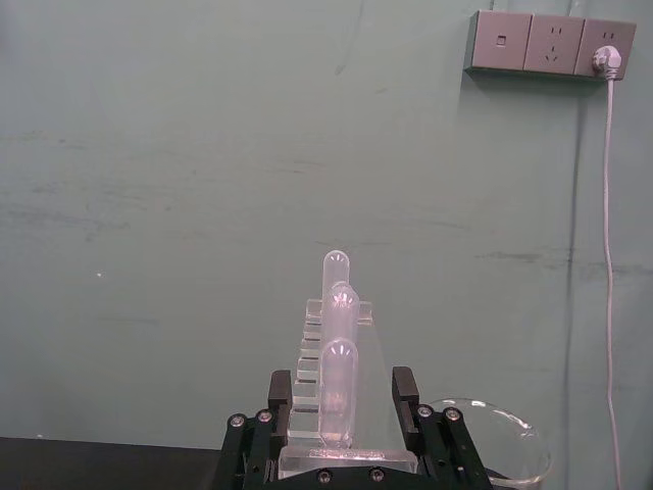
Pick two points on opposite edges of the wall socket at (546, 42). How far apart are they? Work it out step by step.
Actual size: about 8.3 cm
Endpoints: (528, 40), (578, 48)
Apparent size = sqrt((578 - 528)^2 + (48 - 40)^2) = 51 px
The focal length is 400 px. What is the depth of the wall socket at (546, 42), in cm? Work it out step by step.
Distance = focal length * actual size / apparent size = 400 * 8.3 / 51 = 65.1 cm
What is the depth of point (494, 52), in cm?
63.5
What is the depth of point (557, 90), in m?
0.68
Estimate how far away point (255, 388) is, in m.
0.80
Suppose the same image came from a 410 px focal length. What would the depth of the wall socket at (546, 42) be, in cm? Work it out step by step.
Distance = focal length * actual size / apparent size = 410 * 8.3 / 51 = 66.7 cm
